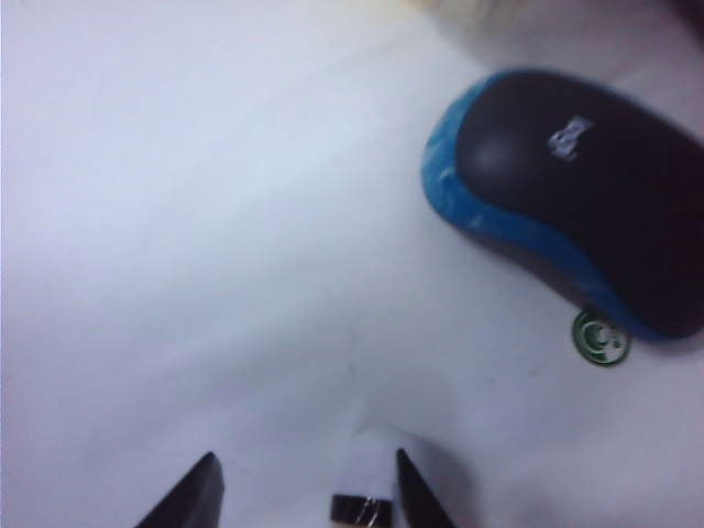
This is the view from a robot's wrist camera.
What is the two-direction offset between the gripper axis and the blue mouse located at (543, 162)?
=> 2.1 inches right; 1.5 inches up
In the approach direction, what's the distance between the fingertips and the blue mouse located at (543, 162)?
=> Roughly 2.3 inches
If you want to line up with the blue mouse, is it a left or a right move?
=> Right
